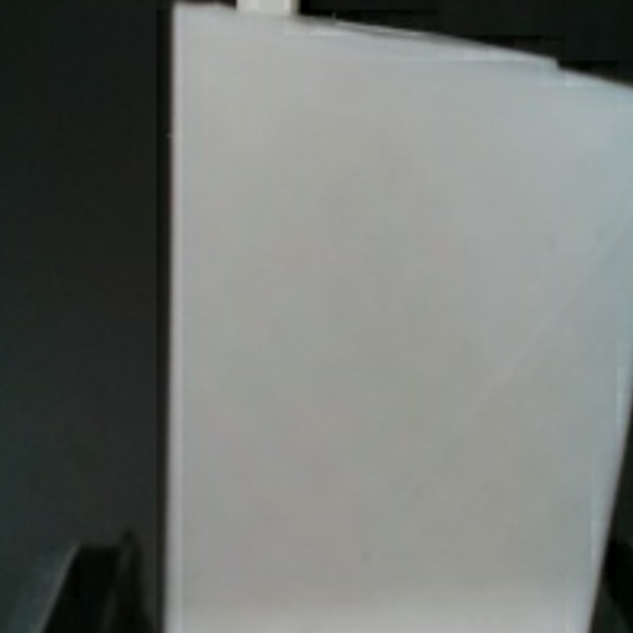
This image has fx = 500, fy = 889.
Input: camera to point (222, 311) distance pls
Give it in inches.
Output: Close to 2.3 inches.
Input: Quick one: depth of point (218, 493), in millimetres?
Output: Point (218, 493) sits about 63 millimetres away.
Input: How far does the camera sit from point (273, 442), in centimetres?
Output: Approximately 6.2 centimetres.
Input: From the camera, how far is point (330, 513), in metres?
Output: 0.063 metres from the camera.
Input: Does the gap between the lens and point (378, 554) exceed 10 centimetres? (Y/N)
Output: N
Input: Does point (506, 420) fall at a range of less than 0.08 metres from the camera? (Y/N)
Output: Y
